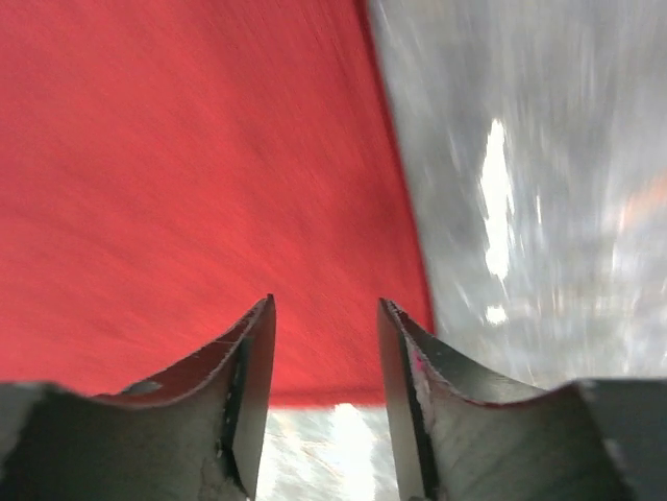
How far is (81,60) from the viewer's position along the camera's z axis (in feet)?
0.591

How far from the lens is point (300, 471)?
254mm

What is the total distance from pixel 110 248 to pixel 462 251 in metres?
0.181

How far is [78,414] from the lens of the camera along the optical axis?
0.039m

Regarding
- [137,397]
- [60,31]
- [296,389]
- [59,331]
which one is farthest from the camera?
[59,331]

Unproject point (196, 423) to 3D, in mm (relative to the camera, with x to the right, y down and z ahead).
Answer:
(-20, 26, 61)

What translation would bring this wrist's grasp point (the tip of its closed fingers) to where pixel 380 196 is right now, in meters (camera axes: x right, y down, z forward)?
(0.023, -0.044, 0.023)

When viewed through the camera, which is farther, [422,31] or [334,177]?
[334,177]

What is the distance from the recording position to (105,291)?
23.3cm

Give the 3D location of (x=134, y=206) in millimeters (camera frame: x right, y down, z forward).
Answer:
(-99, -23, 204)

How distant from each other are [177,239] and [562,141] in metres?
0.176

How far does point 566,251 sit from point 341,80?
0.367 ft

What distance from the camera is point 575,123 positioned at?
14.4cm

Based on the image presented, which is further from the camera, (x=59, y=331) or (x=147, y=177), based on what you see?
(x=59, y=331)

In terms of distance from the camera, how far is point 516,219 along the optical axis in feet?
0.532

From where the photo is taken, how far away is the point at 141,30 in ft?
0.553

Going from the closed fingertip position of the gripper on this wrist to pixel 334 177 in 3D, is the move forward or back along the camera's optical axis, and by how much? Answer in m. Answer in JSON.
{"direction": "forward", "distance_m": 0.024}

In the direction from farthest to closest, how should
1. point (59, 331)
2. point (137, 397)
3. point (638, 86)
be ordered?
point (59, 331), point (638, 86), point (137, 397)

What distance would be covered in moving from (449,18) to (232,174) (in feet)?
0.351

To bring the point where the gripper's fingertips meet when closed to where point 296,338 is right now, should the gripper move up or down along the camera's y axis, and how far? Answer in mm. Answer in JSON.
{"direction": "down", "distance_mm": 25}

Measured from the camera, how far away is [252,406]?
0.103 m

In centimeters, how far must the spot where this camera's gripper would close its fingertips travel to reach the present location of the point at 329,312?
5.3

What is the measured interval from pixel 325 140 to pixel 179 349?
15.0cm

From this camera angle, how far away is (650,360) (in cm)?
17.2

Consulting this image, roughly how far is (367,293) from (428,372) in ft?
0.359

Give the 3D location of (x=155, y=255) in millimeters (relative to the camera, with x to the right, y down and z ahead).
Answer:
(-92, 2, 214)

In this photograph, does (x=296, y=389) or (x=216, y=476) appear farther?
(x=296, y=389)
